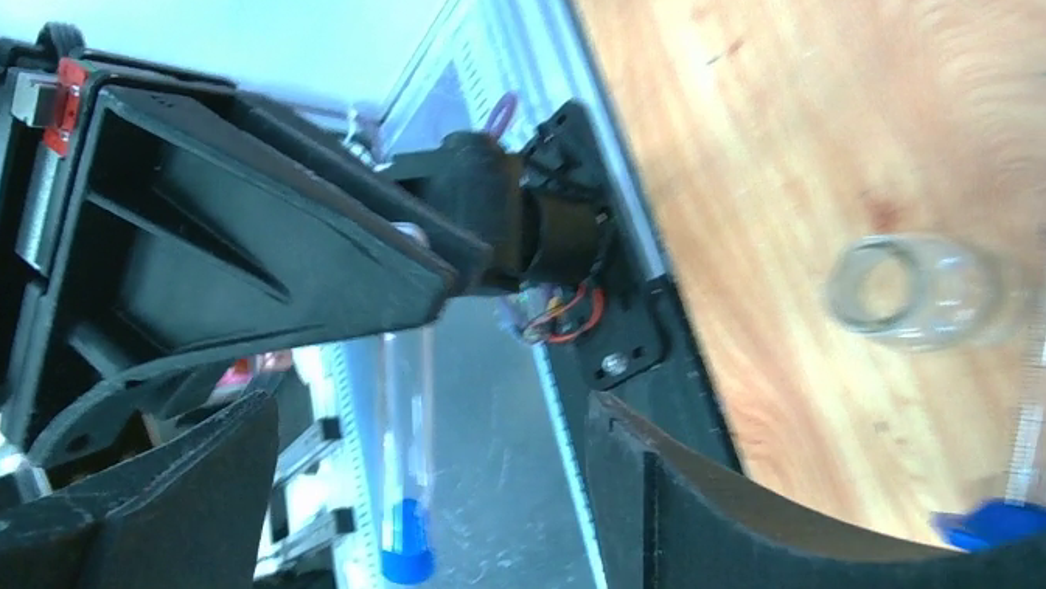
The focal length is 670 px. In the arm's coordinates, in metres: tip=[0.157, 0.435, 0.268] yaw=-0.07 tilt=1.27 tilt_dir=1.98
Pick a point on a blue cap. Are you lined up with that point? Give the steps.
Blue cap: at (1001, 522)
Where the gripper would land if lowered straight down: (921, 411)
Gap right in the picture ~ 0.036 m
Gap up in the picture ~ -0.039 m
Picture right, in the arm's axes = (cos(yaw), sin(yaw)) = (cos(-0.07), sin(-0.07)) = (0.998, -0.070)
Picture up, in the arm's axes = (-sin(yaw), cos(yaw)) = (0.070, 0.998)
Move = gap right * picture right + gap up * picture up = 0.036 * (0.998, -0.070) + (-0.039) * (0.070, 0.998) = (0.033, -0.041) m
Goal = tip + move = (0.157, 0.435) + (0.033, -0.041) = (0.190, 0.394) m
Distance to move = sqrt(0.033**2 + (-0.041)**2) = 0.053 m
Lined up (within 0.02 m)? 0.053 >= 0.02, so no
